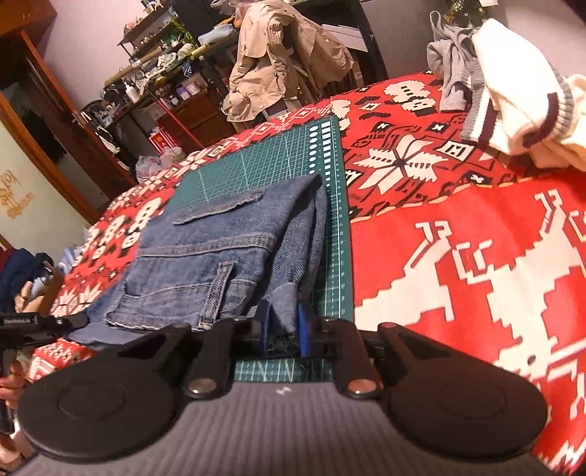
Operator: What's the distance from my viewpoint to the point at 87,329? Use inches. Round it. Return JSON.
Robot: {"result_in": 9}
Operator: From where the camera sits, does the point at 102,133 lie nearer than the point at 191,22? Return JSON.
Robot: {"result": false}
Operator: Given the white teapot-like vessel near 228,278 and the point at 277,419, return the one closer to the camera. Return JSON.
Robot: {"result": null}
